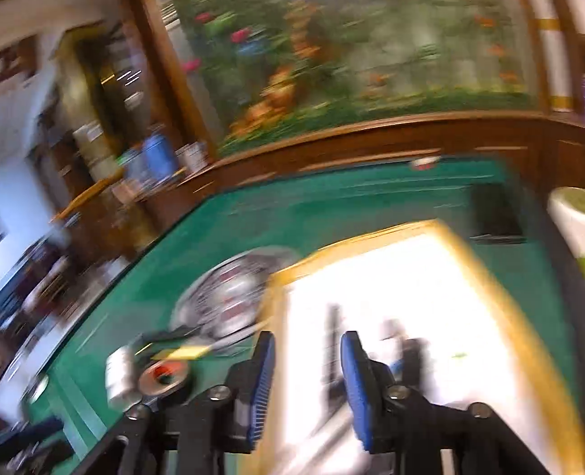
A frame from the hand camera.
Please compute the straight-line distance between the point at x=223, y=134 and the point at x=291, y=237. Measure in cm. Somewhere around 134.9 cm.
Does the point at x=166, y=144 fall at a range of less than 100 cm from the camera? no
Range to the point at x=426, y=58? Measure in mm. The depth is 939 mm.
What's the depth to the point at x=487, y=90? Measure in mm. The depth is 866 mm.
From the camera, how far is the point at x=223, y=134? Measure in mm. About 1567 mm.
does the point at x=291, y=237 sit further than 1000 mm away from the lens no
